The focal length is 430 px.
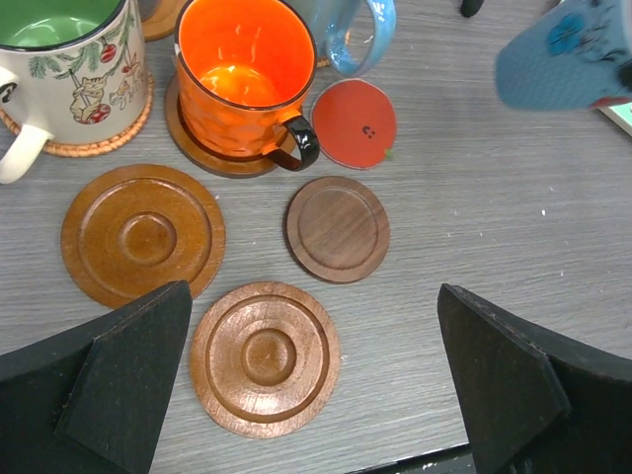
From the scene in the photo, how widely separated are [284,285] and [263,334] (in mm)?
39

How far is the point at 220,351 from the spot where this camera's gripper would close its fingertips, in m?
0.17

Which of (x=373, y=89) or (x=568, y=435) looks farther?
(x=373, y=89)

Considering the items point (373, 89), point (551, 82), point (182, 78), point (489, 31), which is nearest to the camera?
point (182, 78)

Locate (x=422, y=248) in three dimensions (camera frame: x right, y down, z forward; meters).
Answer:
(0.093, 0.010, 0.371)

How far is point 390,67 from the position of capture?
1.329 ft

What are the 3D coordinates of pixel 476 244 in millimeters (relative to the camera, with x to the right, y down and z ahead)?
(147, 7, 387)

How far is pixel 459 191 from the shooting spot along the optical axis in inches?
15.56

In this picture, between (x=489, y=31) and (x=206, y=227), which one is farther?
(x=489, y=31)

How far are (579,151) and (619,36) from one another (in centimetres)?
23.6

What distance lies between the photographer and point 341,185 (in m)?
0.35

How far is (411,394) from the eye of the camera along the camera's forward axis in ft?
1.11

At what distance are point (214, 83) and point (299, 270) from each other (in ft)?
0.52

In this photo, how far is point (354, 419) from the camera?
323 mm

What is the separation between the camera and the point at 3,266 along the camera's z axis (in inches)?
11.12

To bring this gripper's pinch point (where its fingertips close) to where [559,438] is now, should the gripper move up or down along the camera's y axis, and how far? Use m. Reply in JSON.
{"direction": "down", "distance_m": 0.017}

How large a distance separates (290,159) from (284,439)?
200 mm

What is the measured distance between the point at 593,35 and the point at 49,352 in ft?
1.02

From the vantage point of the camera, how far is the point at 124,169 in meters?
0.31

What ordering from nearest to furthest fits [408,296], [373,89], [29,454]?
[29,454], [408,296], [373,89]

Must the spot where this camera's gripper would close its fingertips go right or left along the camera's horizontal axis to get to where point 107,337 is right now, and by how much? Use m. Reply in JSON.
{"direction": "left", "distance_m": 0.044}

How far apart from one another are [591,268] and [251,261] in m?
0.34

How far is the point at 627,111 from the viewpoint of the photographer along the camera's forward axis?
47.8cm

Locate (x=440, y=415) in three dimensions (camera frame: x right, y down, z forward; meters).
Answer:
(0.101, 0.144, 0.342)

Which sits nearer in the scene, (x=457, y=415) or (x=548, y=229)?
(x=457, y=415)

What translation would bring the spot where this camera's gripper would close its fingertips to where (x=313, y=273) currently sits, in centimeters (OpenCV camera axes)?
(0.0, 0.9, 18.3)

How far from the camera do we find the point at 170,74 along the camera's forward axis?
34.2cm
